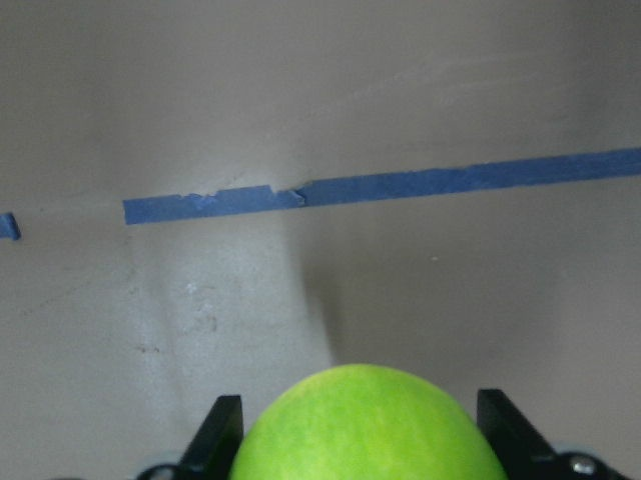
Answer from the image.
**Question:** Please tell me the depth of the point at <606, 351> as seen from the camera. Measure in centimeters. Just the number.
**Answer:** 18.6

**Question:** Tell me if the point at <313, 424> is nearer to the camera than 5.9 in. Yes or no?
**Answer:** yes

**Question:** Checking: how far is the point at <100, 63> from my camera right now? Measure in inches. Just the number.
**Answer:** 6.8

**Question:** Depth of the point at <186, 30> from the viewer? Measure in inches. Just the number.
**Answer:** 6.6

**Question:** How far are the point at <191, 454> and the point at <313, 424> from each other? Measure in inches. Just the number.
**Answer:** 1.2

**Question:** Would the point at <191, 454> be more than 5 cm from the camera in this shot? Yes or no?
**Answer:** yes

